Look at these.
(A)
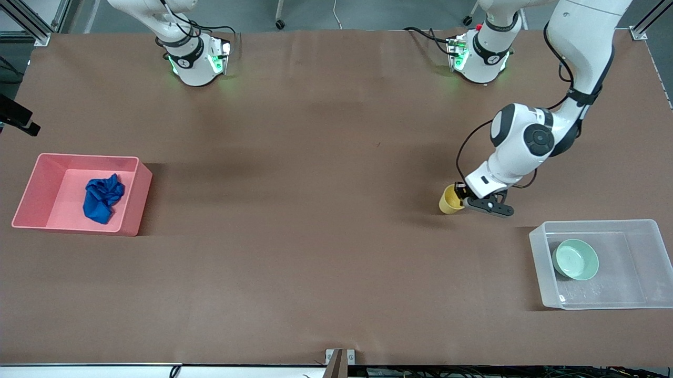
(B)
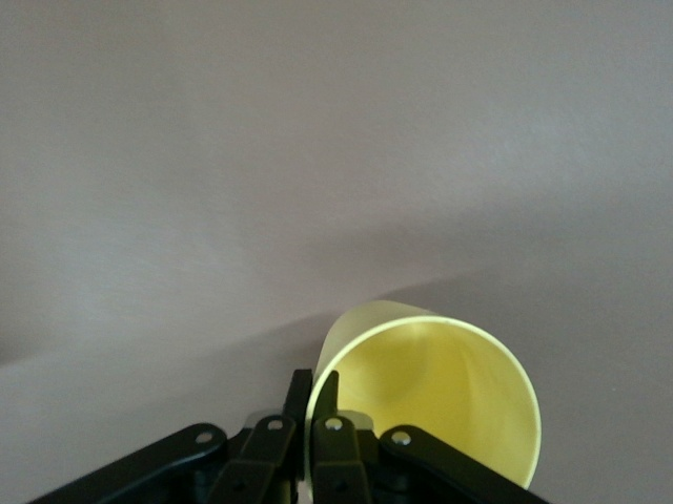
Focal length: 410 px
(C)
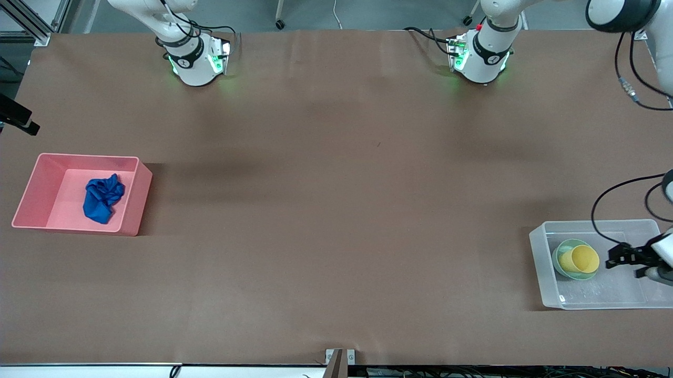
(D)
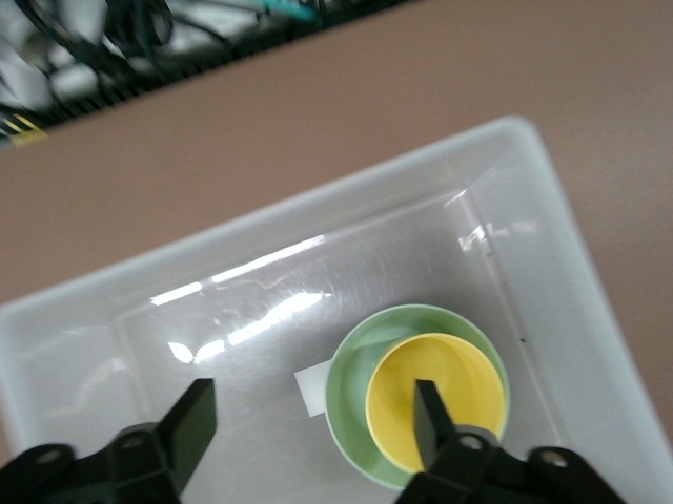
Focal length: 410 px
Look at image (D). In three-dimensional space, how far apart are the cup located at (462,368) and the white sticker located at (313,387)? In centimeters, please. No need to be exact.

Approximately 12 cm.

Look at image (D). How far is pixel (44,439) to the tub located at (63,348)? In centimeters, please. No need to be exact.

Best guess: 6 cm.

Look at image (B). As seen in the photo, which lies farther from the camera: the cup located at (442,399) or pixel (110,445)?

The more distant is pixel (110,445).

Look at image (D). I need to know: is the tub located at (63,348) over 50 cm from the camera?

no

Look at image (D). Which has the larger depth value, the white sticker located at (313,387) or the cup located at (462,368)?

Farther: the white sticker

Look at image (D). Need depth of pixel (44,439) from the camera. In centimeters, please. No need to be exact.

It's 24 cm away.

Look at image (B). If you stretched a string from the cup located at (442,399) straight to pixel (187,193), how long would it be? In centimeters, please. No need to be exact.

roughly 18 cm

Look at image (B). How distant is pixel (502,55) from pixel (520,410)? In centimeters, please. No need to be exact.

Close to 21 cm.

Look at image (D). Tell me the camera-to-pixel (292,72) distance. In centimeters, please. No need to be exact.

Close to 33 cm.

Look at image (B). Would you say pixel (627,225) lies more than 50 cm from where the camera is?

no

